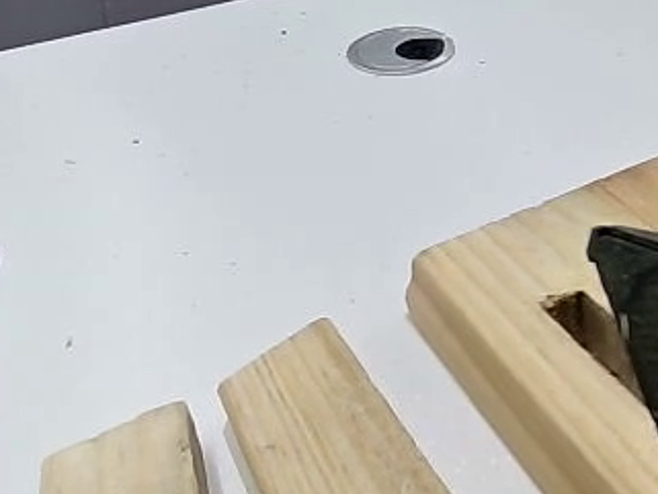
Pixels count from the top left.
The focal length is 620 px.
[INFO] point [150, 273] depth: 0.24 m
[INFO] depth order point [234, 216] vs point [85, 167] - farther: point [85, 167]
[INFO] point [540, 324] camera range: 0.17 m
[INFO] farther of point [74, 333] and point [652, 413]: point [74, 333]
